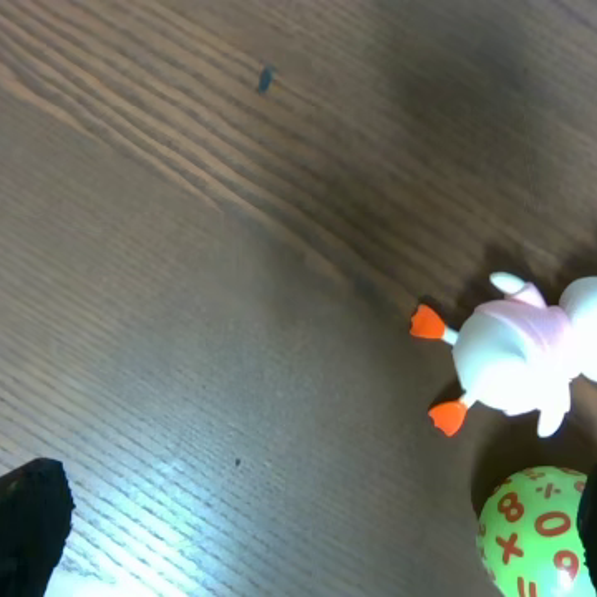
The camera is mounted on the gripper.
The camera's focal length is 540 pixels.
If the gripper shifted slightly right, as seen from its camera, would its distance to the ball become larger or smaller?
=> smaller
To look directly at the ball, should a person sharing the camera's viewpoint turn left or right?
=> right
